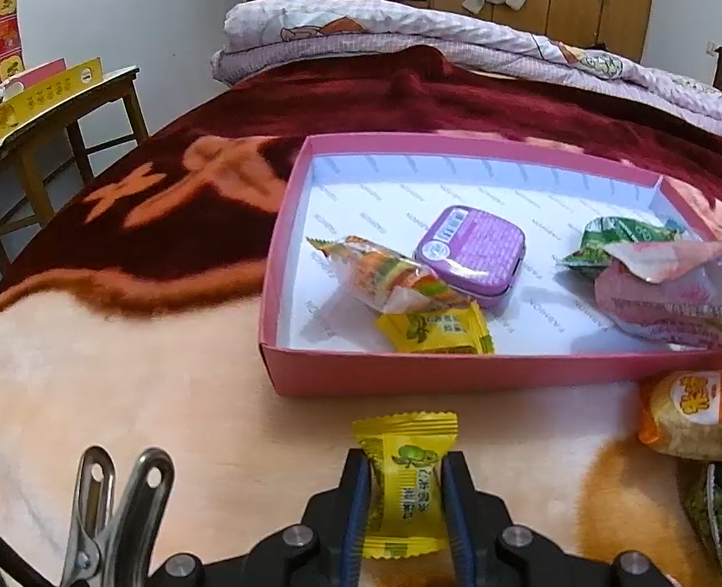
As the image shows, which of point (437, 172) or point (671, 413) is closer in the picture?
point (671, 413)

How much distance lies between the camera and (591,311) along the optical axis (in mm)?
174

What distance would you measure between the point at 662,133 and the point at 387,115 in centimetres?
50.4

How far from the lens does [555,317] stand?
0.562 feet

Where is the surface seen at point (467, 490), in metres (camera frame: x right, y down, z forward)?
(0.027, 0.051, 0.088)

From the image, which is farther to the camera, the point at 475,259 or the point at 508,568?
the point at 475,259

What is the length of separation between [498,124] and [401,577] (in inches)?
17.16

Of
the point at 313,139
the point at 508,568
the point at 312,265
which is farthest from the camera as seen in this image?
the point at 313,139

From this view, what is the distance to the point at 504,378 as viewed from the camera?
5.25 inches

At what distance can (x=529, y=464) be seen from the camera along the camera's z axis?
0.12m

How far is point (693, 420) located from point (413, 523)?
0.359ft

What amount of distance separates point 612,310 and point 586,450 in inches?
2.38

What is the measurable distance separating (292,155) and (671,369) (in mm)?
269

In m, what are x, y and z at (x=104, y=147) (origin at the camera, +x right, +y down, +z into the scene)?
(-1.006, -0.616, 1.204)

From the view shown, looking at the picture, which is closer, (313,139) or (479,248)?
(479,248)

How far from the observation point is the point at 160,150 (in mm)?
367

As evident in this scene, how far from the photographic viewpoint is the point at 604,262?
17.0 centimetres

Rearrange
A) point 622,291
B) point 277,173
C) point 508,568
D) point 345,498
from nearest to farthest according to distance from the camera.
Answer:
point 508,568 → point 345,498 → point 622,291 → point 277,173

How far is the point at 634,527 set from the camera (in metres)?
0.10

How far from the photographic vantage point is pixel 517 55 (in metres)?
0.84

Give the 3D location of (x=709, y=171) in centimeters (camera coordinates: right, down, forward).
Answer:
(55.3, -23.9, 42.4)

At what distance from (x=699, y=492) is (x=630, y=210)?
22.9cm

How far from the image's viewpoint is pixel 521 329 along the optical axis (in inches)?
6.57
